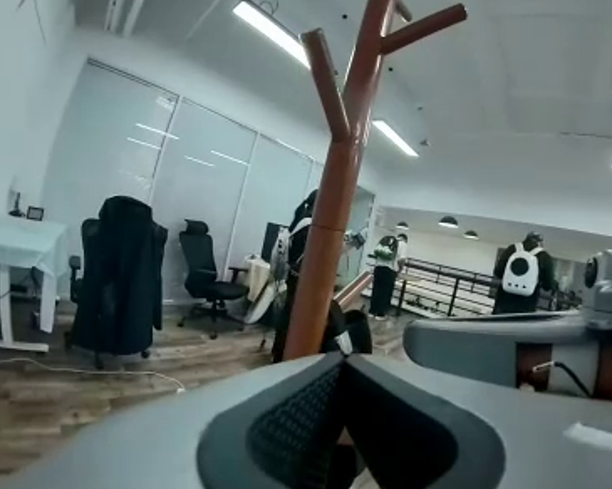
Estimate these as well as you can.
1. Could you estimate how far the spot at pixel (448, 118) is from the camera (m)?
Around 3.514 m
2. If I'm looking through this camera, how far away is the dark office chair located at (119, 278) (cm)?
Around 141.9 cm
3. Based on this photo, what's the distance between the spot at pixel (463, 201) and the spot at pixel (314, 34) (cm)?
Around 477.2 cm
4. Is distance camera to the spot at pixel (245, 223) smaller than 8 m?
Yes
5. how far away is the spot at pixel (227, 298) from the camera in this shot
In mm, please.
Around 2442 mm
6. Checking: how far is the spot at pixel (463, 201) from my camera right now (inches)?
Around 155.4 in
